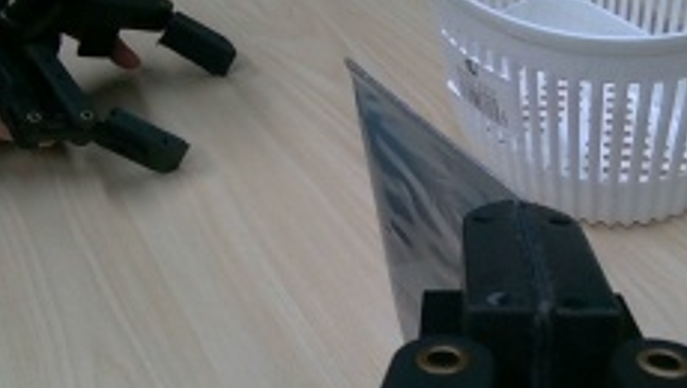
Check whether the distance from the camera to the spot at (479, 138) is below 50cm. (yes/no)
Yes

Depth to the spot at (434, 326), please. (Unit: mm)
That's 88mm.

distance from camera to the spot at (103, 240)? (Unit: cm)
The camera is 33.9cm from the spot at (103, 240).

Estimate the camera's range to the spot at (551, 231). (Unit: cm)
Looks like 9.5cm.

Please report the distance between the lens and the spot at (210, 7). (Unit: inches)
Its depth is about 18.8in.

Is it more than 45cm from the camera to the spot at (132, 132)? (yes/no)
No

